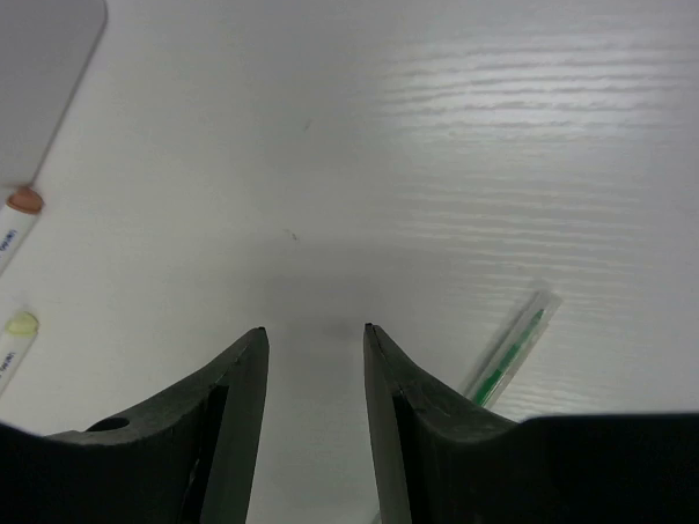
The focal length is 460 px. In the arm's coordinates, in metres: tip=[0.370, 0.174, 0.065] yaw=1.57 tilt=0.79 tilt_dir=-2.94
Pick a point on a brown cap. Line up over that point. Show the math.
Brown cap: at (26, 201)
Where the gripper would land: (337, 314)
Offset right in the image ≈ -0.134 m
Offset up in the image ≈ 0.048 m
Image right, in the arm's axes = (cos(yaw), sin(yaw)) = (cos(1.57), sin(1.57)) = (0.001, 1.000)
Image up, in the arm's axes = (-sin(yaw), cos(yaw)) = (-1.000, 0.001)
Move = offset right × image right + offset up × image up = -0.134 × (0.001, 1.000) + 0.048 × (-1.000, 0.001) = (-0.048, -0.134) m
Goal = tip + move = (0.370, 0.174) + (-0.048, -0.134) = (0.322, 0.040) m
Distance to move = √((-0.048)² + (-0.134)²) = 0.142 m
Lined up already (within 0.02 m)? 0.142 ≥ 0.02, so no
